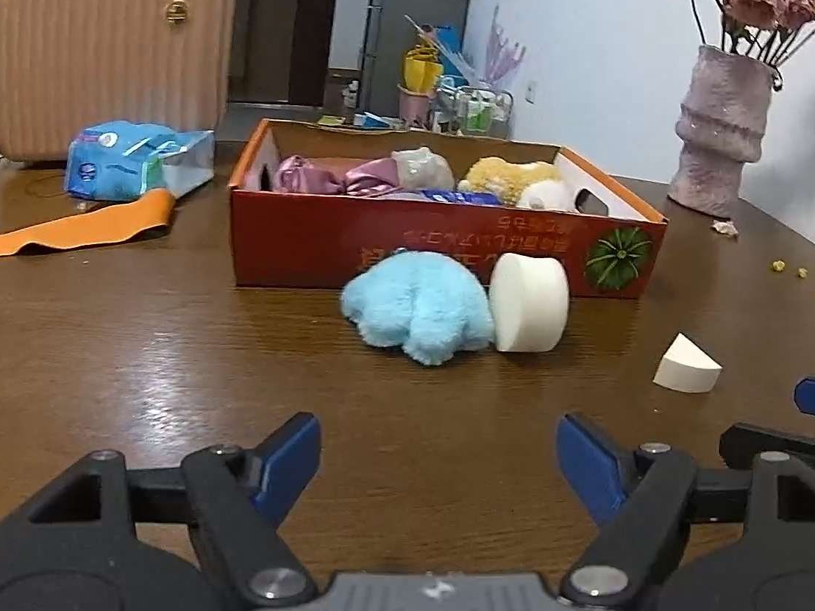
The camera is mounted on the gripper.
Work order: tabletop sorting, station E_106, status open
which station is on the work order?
Station E_106
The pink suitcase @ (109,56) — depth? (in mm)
489 mm from the camera.
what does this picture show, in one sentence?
An open gripper with blue pads faces a tabletop with a red box, a fluffy blue toy, white blocks and a vase of flowers.
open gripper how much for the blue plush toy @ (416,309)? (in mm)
Somewhere near 83 mm.
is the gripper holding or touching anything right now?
No, the jaws are open and nothing is between them.
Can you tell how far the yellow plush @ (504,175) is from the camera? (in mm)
Estimated at 542 mm.
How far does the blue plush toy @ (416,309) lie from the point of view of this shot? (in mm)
325 mm from the camera.
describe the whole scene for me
A dark brown table holds a red cardboard box with soft items inside, and a fluffy light blue toy and a white cylinder sit in front of it. A white wedge lies to the right, an orange strip and a blue packet are on the left, and a textured vase of pink flowers stands at the back right. The open gripper is in the foreground, with a ribbed pinkish case and a doorway behind the table.
